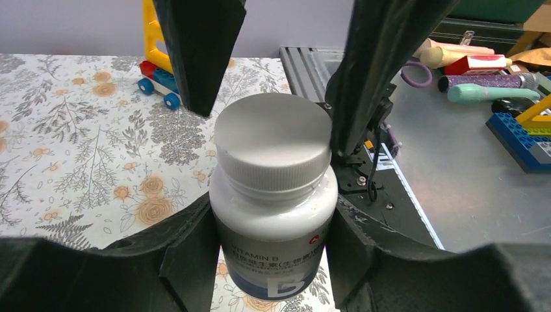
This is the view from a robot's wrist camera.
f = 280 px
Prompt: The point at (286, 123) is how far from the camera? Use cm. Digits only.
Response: 9.2

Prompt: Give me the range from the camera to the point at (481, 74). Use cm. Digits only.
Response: 63.0

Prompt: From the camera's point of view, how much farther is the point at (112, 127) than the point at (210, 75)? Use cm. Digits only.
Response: 33.4

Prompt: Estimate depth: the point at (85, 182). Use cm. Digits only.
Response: 37.7

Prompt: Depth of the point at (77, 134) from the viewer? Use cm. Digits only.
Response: 42.8

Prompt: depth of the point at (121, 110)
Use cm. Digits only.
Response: 47.2

